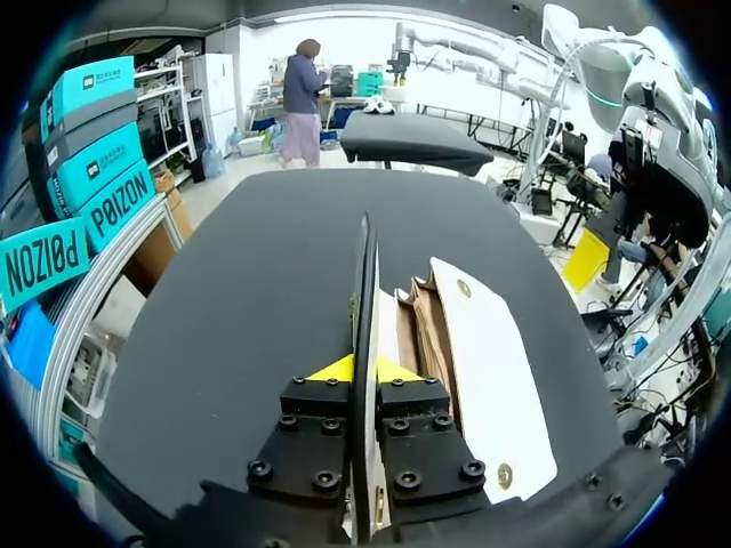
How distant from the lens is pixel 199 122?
2.61 metres

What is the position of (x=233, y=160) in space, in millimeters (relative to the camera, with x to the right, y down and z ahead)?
(-2264, -1925, 3407)

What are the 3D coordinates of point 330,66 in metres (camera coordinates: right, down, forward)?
(-0.622, -3.727, 3.180)

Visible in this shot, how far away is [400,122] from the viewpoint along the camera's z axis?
1283mm

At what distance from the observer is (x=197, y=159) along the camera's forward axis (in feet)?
8.91

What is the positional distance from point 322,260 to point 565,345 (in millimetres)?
388

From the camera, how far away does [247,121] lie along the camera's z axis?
3.61 metres

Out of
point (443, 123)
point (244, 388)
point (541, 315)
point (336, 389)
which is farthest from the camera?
point (443, 123)

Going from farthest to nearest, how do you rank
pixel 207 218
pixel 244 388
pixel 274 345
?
1. pixel 207 218
2. pixel 274 345
3. pixel 244 388

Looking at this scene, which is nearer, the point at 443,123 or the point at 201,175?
the point at 443,123

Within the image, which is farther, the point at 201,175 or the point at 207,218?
the point at 201,175

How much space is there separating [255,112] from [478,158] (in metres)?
4.62

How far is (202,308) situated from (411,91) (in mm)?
4712

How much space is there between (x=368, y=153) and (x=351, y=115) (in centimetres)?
81.8

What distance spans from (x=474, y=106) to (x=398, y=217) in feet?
15.55

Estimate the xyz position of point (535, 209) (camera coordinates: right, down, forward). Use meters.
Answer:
(1.325, -0.487, 1.499)

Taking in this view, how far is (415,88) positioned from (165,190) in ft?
14.42

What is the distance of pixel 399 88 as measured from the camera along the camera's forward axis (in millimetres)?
3344

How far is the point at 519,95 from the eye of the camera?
3.782 ft

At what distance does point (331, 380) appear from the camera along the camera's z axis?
0.09 meters

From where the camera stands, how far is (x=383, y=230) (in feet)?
1.37

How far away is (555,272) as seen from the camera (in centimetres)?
35.7

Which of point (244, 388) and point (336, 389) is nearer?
point (336, 389)
